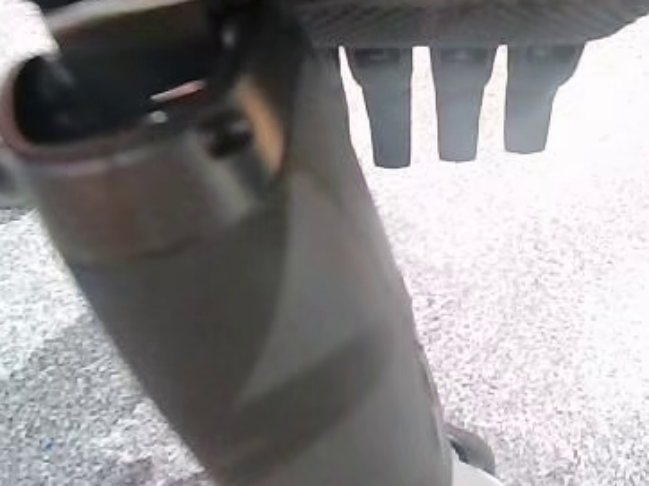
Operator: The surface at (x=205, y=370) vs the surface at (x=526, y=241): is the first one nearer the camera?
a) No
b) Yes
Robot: b)
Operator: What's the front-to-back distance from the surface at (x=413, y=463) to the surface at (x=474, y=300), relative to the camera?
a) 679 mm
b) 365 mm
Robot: b)
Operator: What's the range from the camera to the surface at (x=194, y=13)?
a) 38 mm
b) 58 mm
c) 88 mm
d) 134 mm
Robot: b)
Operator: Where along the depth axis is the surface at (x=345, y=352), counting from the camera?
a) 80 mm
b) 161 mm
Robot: a)
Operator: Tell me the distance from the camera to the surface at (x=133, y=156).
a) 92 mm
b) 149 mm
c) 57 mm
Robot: c)
